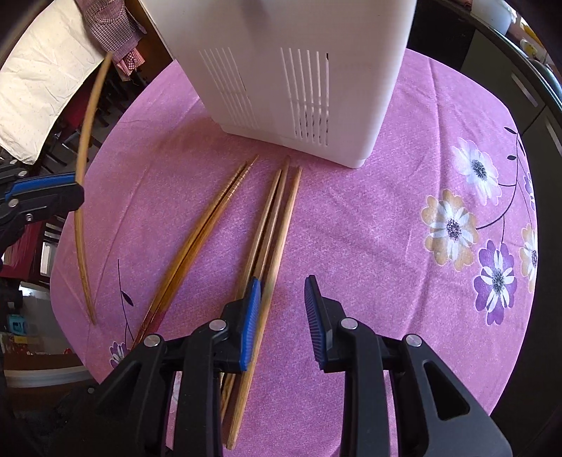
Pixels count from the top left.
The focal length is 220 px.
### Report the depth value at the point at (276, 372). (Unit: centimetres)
12.5 cm

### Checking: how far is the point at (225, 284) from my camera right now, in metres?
0.147 m

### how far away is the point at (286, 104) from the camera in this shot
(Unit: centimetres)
11.4 cm

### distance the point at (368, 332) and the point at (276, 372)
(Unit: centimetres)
8.7 cm

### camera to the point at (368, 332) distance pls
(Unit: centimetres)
7.1 cm

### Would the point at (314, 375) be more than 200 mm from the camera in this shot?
No

